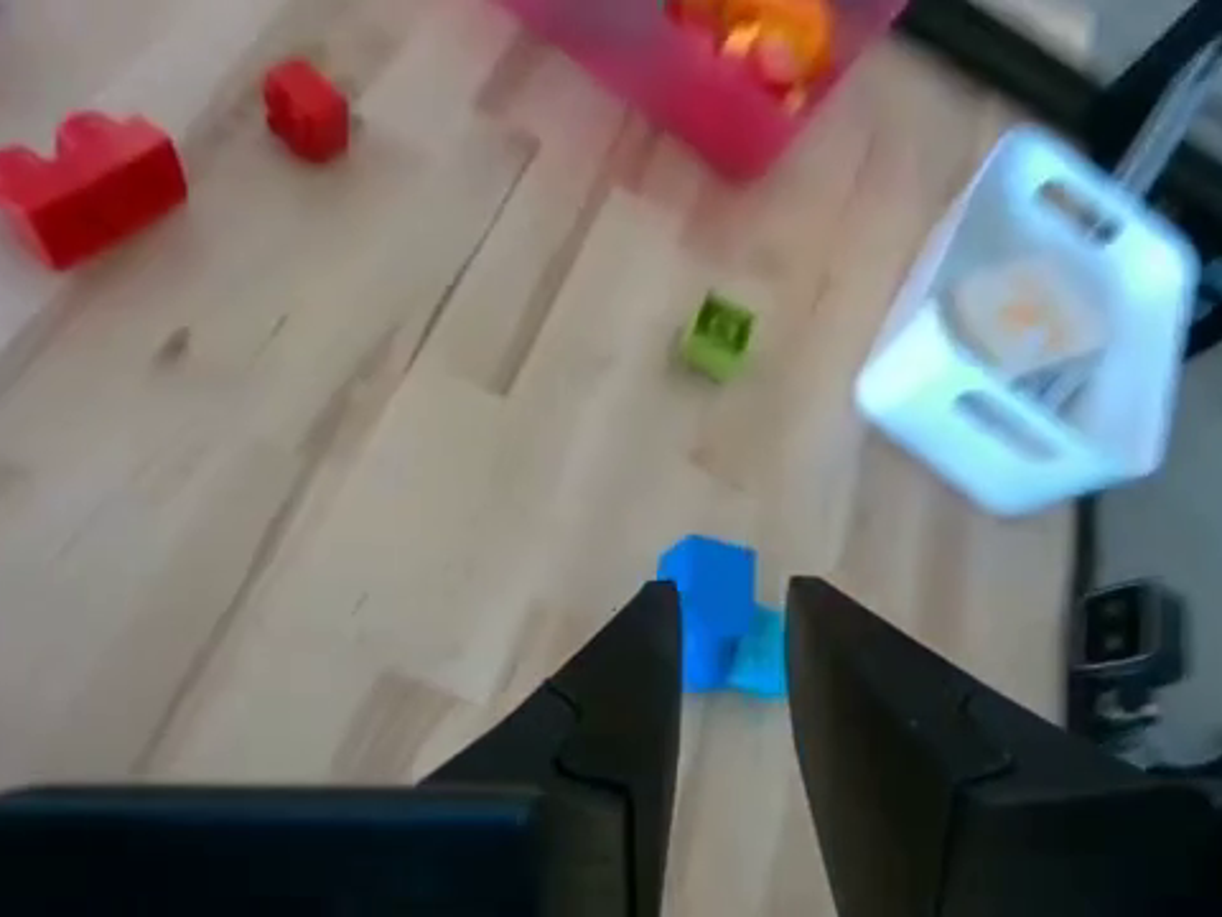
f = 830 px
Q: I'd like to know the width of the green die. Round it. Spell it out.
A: three centimetres
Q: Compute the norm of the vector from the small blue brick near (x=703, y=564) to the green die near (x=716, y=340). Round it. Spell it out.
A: twelve centimetres
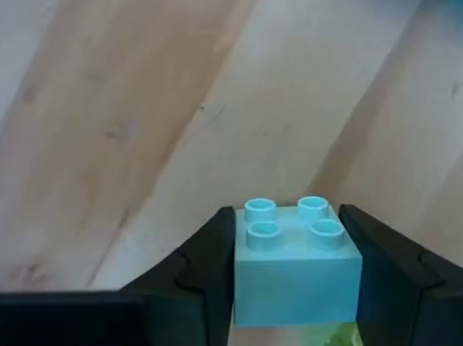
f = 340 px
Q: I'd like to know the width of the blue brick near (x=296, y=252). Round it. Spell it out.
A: three centimetres
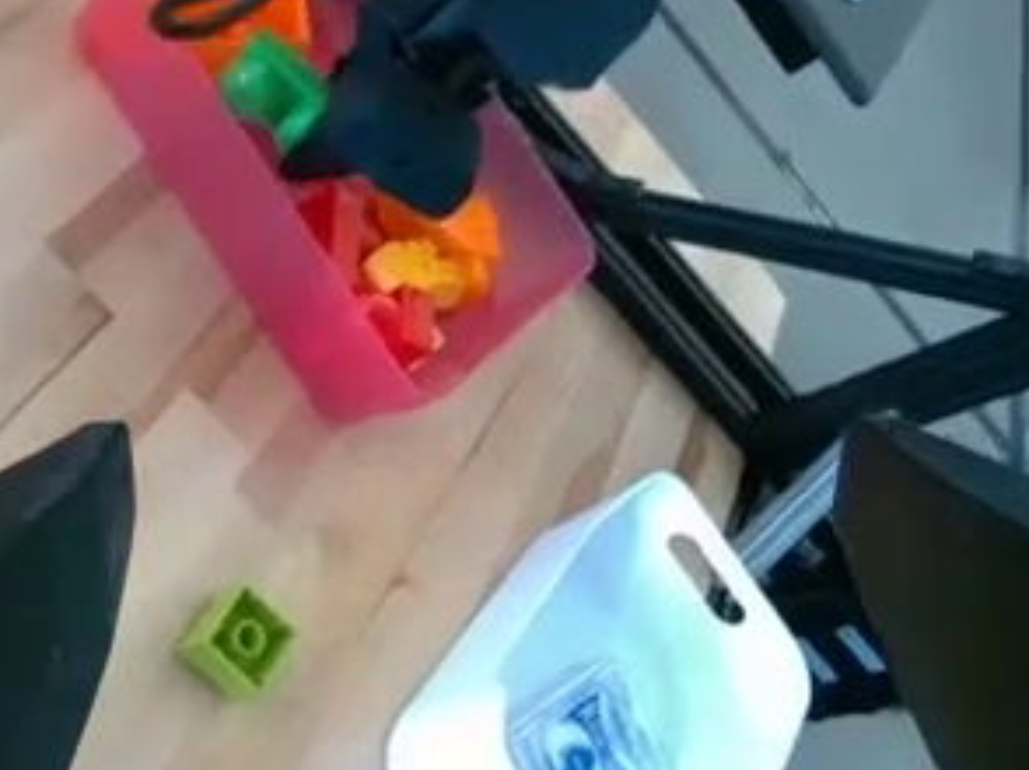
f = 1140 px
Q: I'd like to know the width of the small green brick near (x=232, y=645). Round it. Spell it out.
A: four centimetres
